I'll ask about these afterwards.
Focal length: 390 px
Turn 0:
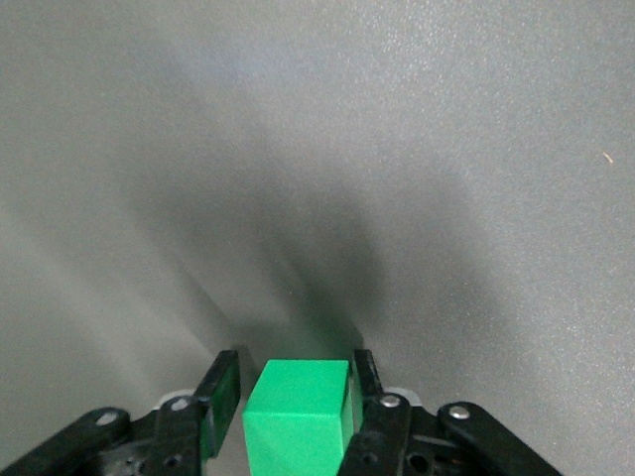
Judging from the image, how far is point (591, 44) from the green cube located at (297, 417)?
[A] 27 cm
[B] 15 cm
[B] 15 cm

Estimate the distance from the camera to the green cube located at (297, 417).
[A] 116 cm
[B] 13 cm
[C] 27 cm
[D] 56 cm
[B] 13 cm

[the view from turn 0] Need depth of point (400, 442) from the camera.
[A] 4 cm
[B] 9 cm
[B] 9 cm

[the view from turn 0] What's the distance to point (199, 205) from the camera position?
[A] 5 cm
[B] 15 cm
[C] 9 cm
[B] 15 cm

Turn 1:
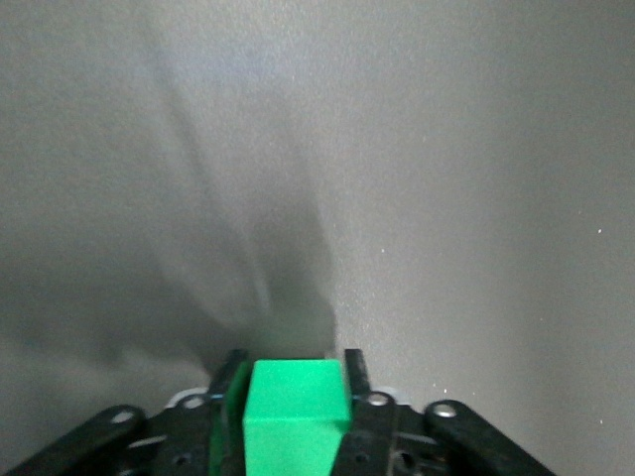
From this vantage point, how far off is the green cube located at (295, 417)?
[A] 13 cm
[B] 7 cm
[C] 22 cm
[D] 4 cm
[A] 13 cm

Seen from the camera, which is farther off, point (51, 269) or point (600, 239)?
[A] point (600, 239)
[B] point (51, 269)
[A] point (600, 239)

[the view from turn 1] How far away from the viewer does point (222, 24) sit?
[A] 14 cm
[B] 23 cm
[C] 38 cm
[A] 14 cm

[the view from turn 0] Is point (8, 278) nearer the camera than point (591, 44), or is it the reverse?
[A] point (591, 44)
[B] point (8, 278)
[A] point (591, 44)

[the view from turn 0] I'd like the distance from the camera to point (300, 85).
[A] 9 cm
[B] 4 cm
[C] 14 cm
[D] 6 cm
[C] 14 cm

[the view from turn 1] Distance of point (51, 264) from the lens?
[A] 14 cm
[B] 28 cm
[A] 14 cm

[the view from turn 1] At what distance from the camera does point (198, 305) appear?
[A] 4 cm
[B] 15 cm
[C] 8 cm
[B] 15 cm

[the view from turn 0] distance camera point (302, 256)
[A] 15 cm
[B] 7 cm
[A] 15 cm

